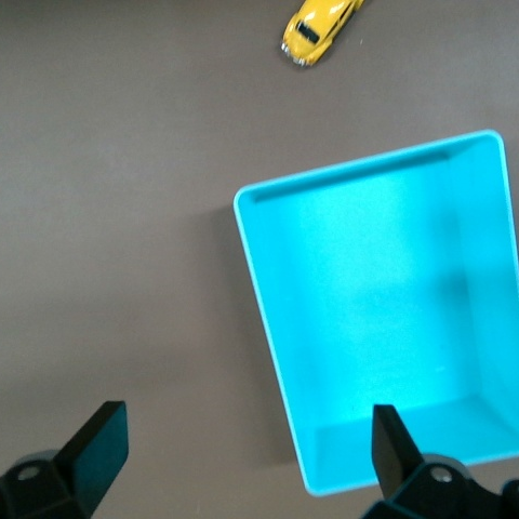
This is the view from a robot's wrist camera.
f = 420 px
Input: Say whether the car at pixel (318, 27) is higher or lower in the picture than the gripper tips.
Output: higher
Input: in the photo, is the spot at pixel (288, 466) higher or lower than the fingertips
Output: lower
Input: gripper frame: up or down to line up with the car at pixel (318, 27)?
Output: up
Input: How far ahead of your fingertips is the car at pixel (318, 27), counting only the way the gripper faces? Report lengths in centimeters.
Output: around 28.4cm
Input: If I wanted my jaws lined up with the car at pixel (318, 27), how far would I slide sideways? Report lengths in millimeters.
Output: right: 50mm
